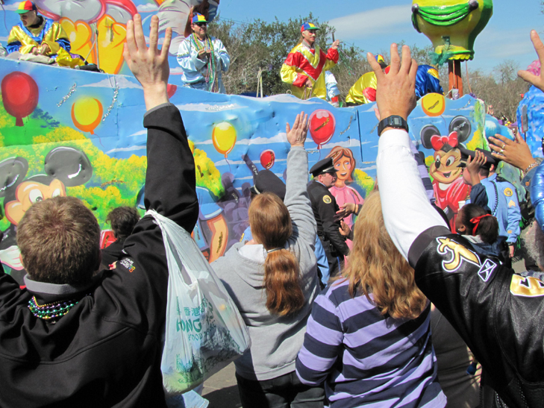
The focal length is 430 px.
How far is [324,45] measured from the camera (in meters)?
32.9

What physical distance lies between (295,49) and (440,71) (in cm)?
3348

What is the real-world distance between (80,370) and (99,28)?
7.52 m

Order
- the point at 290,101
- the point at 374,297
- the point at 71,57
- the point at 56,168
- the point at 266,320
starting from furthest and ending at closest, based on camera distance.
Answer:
1. the point at 290,101
2. the point at 71,57
3. the point at 56,168
4. the point at 266,320
5. the point at 374,297

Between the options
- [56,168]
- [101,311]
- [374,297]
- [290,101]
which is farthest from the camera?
[290,101]

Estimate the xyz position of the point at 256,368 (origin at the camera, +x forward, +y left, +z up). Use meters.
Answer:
(2.30, 0.08, -0.88)

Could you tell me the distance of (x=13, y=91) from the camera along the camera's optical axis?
428 cm

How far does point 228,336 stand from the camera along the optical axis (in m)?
1.67

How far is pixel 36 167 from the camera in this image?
14.3 ft

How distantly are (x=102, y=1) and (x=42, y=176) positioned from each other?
4330 millimetres

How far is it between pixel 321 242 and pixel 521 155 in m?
2.61

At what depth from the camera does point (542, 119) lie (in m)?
8.52

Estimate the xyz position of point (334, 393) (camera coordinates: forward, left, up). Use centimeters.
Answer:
(185, -27, -82)

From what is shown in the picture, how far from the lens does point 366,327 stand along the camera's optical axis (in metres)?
1.75

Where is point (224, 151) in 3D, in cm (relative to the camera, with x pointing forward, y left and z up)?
(573, 63, 69)

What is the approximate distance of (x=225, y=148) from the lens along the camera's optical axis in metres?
5.74

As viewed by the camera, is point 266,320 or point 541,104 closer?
point 266,320

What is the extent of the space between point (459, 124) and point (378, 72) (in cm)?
781

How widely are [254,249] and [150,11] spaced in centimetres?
683

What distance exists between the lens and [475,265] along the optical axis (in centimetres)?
102

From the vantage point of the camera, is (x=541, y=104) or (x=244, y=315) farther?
(x=541, y=104)

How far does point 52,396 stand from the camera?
4.05 ft

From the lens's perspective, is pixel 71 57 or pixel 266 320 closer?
pixel 266 320
